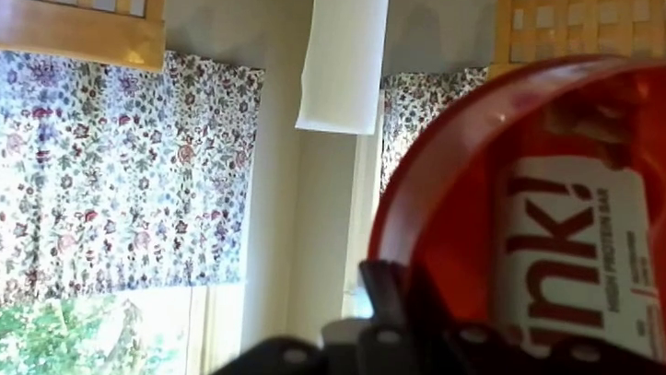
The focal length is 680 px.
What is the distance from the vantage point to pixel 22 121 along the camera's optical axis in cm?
123.6

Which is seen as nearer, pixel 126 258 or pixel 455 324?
pixel 455 324

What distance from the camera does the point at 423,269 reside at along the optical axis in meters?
0.145

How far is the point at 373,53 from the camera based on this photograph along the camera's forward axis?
73.8 centimetres

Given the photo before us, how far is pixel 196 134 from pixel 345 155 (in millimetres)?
357

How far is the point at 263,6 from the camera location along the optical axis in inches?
61.00

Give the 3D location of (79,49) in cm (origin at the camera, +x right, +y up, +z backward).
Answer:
(-36.1, 19.7, -93.9)

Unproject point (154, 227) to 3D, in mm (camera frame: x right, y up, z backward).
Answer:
(-385, -86, -1426)

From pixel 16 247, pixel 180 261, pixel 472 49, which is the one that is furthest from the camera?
pixel 180 261

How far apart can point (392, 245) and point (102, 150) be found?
127.4cm

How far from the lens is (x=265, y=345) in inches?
4.44

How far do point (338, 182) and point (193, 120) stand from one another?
1.244ft

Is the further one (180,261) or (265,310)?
(265,310)

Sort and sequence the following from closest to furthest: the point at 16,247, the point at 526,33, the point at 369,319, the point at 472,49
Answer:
the point at 369,319, the point at 526,33, the point at 16,247, the point at 472,49

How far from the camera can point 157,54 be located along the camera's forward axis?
1020mm

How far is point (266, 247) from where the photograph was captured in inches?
64.76

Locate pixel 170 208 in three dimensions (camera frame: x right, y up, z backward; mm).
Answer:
(-355, -46, -1450)

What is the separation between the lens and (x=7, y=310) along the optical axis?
138.1 cm

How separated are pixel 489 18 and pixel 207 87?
1.971ft

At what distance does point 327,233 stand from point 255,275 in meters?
0.203

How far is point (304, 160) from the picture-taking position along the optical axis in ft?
5.496

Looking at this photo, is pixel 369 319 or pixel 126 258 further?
pixel 126 258

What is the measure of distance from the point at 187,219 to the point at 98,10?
62.1cm
